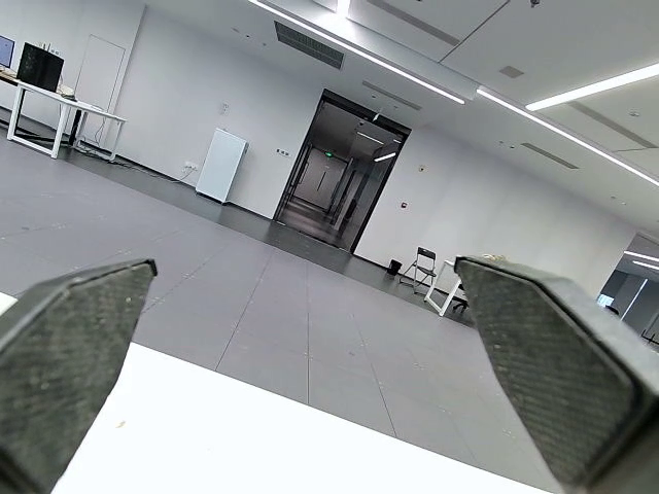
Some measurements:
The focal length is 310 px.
How far away from the viewer does the surface at [68, 444] sit (cm)? Use a full sentence.
Answer: In camera coordinates, the surface at [68, 444] has a depth of 6.7 cm.
The surface at [616, 424] vs the surface at [239, 345], which is nearer the lens? Use a full sentence.
Answer: Checking the surface at [616, 424] against the surface at [239, 345], the one with less depth is the surface at [616, 424].
Given 4 cm, is the surface at [616, 324] nearer the camera than that? (yes/no)
Answer: No.
How far away does the surface at [528, 274] sit from the point where this was shot (cm)? Use a full sentence.
Answer: Along the camera's viewing axis, the surface at [528, 274] is 7.1 cm out.
From this vantage point, how far off is the surface at [85, 429] (cm)? Use a full sentence.
Answer: The surface at [85, 429] has a depth from the camera of 7.4 cm.
distance from camera to the surface at [26, 469] (cm)? Use a full sentence.
Answer: Seen from the camera, the surface at [26, 469] lies at a depth of 5.6 cm.
